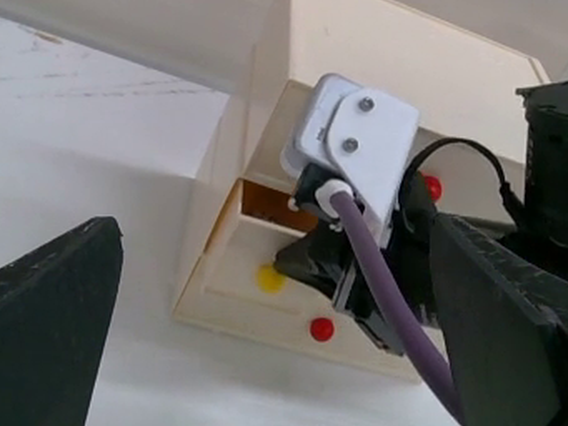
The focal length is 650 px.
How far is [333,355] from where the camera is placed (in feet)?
1.789

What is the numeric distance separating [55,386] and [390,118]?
0.176m

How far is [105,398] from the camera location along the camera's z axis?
45.3 centimetres

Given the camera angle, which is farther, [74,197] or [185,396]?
[74,197]

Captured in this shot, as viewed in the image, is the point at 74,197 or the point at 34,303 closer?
the point at 34,303

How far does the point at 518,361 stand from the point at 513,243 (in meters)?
0.190

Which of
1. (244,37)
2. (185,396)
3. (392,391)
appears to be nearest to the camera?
(185,396)

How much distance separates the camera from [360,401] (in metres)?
0.535

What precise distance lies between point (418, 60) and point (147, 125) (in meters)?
0.317

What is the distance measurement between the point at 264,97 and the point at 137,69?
0.353 metres

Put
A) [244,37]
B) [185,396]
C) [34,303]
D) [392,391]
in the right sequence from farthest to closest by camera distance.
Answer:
1. [244,37]
2. [392,391]
3. [185,396]
4. [34,303]

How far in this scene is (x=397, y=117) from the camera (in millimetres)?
257

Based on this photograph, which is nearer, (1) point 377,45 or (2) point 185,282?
(1) point 377,45

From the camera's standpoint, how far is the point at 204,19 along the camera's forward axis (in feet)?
2.362

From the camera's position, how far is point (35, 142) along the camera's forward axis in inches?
23.01

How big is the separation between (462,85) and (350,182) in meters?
0.235

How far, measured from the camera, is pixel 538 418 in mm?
85

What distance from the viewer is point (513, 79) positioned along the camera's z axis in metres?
0.490

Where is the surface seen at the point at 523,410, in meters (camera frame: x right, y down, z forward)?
(0.033, 0.027, 0.091)

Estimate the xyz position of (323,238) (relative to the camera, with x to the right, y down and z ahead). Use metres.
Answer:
(0.018, 0.011, 0.295)

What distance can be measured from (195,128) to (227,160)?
22.6 centimetres

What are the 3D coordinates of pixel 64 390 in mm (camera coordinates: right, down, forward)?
(-39, 31, 118)

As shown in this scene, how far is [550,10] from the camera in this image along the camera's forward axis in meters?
0.705
